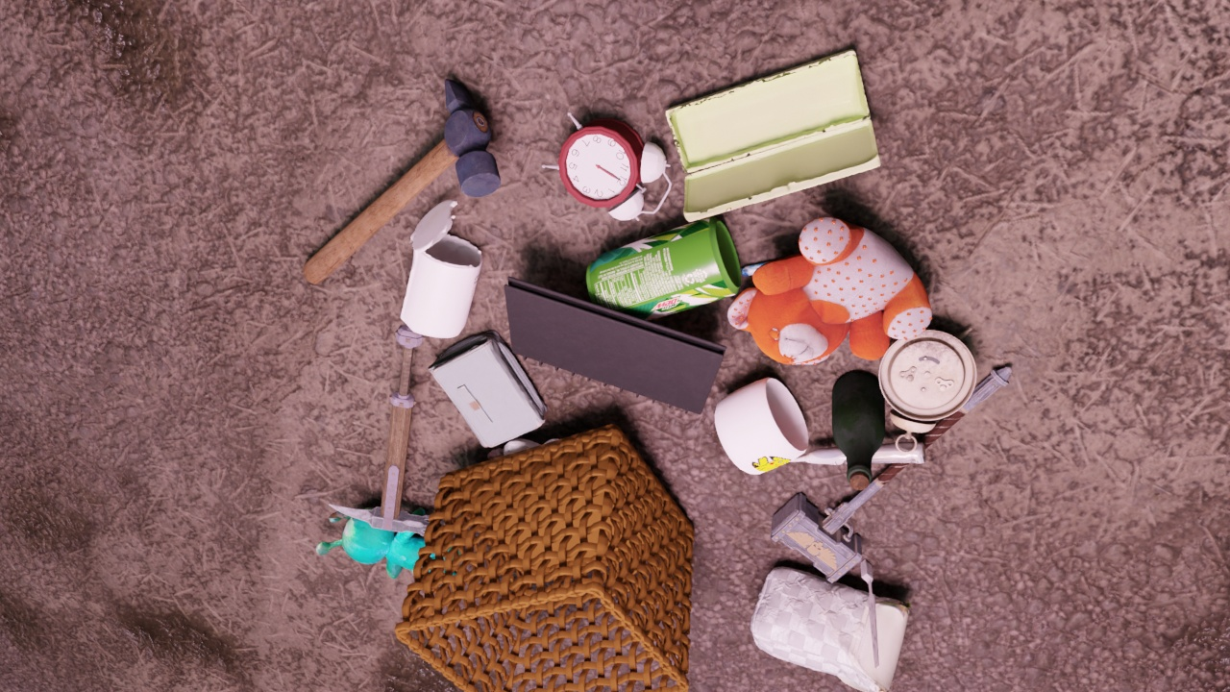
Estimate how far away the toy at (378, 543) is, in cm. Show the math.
Endpoints: (316, 545), (424, 544)
Real span ~ 14.7 cm
Span in pixels = sqrt((424 - 316)**2 + (545 - 544)**2) = 108 px
Focal length ~ 880 px
Distance = focal length * real span / span in pixels = 880 * 14.7 / 108 = 119.8 cm
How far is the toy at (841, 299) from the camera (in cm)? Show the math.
Endpoints: (727, 311), (931, 311)
Real span ~ 20.4 cm
Span in pixels = 931 - 727 = 204 px
Distance = focal length * real span / span in pixels = 880 * 20.4 / 204 = 88.0 cm
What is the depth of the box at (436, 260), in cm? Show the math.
Endpoints: (453, 200), (433, 338)
Real span ~ 15.3 cm
Span in pixels = sqrt((453 - 433)**2 + (338 - 200)**2) = 139 px
Distance = focal length * real span / span in pixels = 880 * 15.3 / 139 = 96.9 cm
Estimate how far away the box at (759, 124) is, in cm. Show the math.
Endpoints: (680, 162), (869, 107)
Real span ~ 18.7 cm
Span in pixels = sqrt((869 - 680)**2 + (162 - 107)**2) = 197 px
Distance = focal length * real span / span in pixels = 880 * 18.7 / 197 = 83.5 cm
